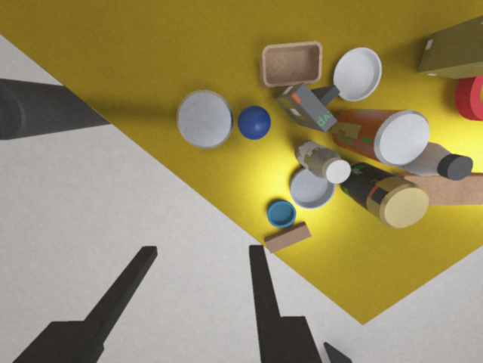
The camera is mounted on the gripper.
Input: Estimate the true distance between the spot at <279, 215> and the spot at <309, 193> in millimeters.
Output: 71 mm
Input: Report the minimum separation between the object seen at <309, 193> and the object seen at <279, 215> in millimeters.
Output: 5 mm
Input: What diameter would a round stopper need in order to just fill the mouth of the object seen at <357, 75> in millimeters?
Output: 68 mm
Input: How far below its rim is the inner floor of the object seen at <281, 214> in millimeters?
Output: 12 mm
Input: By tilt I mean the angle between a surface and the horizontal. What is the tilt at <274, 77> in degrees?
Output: 0 deg
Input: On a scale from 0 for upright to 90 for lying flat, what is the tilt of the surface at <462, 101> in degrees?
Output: 0 deg
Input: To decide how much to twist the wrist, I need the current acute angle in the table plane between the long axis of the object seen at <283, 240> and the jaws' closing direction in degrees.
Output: 26 deg
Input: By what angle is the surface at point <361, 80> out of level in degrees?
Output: 0 deg
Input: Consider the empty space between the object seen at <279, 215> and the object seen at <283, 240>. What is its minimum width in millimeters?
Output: 14 mm
